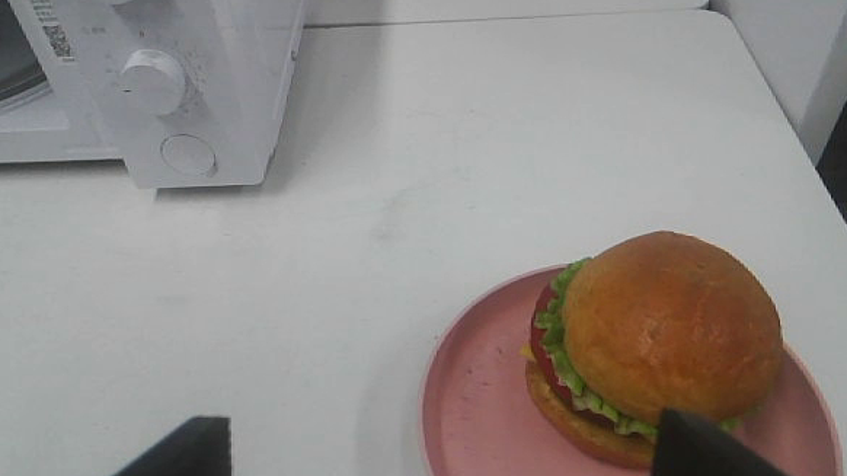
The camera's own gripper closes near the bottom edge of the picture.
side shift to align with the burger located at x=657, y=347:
right by 0.100 meters
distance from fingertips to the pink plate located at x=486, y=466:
0.273 meters
